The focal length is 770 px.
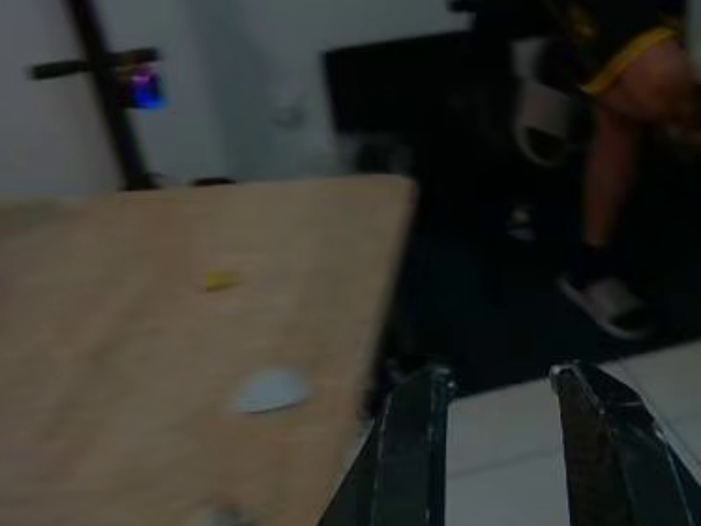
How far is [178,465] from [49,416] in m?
0.093

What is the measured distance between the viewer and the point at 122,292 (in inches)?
20.17

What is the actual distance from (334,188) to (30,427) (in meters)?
0.292

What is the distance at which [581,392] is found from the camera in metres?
0.093

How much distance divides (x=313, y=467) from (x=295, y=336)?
0.109 meters

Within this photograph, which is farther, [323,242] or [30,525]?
[323,242]

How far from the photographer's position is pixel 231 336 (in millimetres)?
437

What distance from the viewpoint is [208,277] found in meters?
0.508

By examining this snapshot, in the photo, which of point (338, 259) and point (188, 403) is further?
point (338, 259)

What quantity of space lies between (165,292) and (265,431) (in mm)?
172

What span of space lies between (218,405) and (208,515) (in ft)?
0.247

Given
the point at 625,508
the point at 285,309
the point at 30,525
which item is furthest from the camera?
the point at 285,309

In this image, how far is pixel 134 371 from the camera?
42.5 centimetres

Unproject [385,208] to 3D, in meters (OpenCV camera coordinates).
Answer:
(0.026, -0.039, 0.555)

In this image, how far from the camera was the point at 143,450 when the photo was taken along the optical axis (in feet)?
1.191

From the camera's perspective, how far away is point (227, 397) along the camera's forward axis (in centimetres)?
38.6

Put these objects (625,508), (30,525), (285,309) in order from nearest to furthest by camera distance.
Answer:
(625,508) < (30,525) < (285,309)

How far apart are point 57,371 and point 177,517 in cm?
15.8

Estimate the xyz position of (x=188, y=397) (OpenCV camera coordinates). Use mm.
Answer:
(-80, 67, 394)

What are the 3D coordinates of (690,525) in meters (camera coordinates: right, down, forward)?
(0.033, 0.025, 0.069)

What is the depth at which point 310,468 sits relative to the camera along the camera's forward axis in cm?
32.6

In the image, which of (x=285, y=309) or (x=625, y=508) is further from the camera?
(x=285, y=309)

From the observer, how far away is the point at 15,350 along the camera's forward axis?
1.542 ft
